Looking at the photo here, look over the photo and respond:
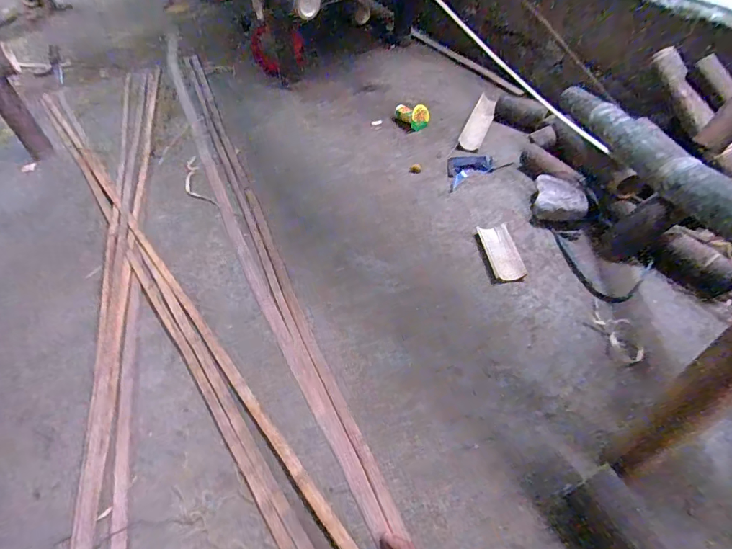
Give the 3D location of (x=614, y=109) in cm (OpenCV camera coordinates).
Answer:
(55.6, -36.9, 94.0)

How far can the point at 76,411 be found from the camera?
76.2 centimetres

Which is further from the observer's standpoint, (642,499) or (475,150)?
(475,150)

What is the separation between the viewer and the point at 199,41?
5.293 ft

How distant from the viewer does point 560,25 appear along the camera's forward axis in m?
1.272

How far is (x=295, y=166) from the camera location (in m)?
1.265

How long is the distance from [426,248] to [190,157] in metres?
0.783

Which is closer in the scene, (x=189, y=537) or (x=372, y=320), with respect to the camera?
(x=189, y=537)

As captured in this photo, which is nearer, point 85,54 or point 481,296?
point 481,296

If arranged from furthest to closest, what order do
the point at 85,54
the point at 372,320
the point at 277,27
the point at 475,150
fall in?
1. the point at 85,54
2. the point at 277,27
3. the point at 475,150
4. the point at 372,320

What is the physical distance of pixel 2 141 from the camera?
4.629ft

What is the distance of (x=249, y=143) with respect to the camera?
1338 mm

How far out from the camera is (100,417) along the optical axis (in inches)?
29.02

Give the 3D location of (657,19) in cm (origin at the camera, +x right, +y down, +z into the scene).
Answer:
(70.4, -61.7, 101.7)

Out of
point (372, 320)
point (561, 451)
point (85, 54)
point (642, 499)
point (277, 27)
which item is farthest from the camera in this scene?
point (85, 54)

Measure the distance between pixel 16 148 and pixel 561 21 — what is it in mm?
1782

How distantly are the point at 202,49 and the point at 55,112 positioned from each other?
0.569 metres

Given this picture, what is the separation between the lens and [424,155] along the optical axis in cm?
132.8

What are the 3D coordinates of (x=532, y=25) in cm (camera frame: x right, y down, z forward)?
(52.5, -78.7, 133.2)

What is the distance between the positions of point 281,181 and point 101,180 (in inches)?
20.50

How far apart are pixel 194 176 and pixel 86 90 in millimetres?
811

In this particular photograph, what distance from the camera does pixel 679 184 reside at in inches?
27.96

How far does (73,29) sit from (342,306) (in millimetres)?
2165
